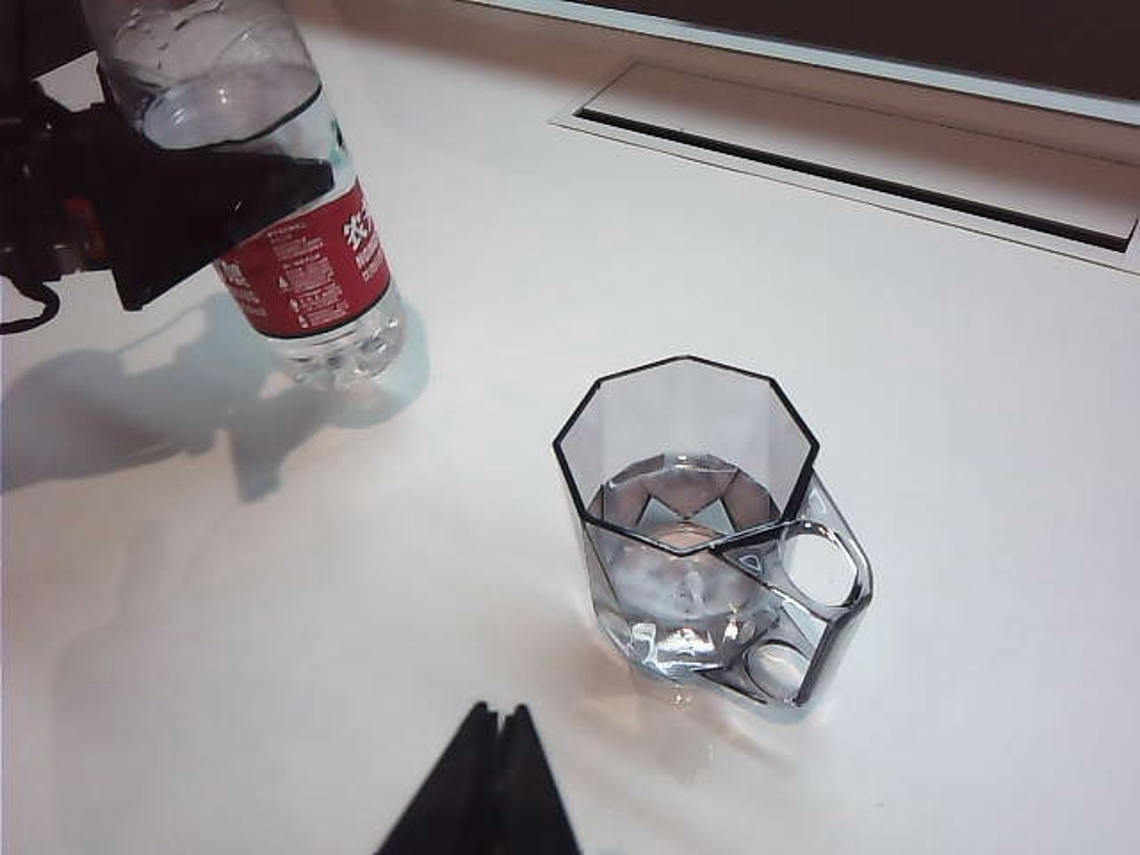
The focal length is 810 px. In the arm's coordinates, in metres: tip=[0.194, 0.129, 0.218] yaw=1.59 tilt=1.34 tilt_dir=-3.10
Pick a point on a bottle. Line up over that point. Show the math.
Bottle: at (203, 72)
Spot straight below the gripper: below the picture
Gap right in the picture ≈ -0.126 m
Gap up in the picture ≈ 0.235 m
Picture right, in the arm's axes = (cos(yaw), sin(yaw)) = (cos(1.59), sin(1.59)) = (-0.019, 1.000)
Picture up, in the arm's axes = (-sin(yaw), cos(yaw)) = (-1.000, -0.019)
Move = gap right * picture right + gap up * picture up = -0.126 * (-0.019, 1.000) + 0.235 * (-1.000, -0.019) = (-0.233, -0.130) m
Goal = tip + move = (0.194, 0.129) + (-0.233, -0.130) = (-0.039, -0.001) m
Distance to move = sqrt((-0.233)^2 + (-0.130)^2) = 0.267 m
Lined up to begin with (within 0.02 m)? 0.267 >= 0.02, so no
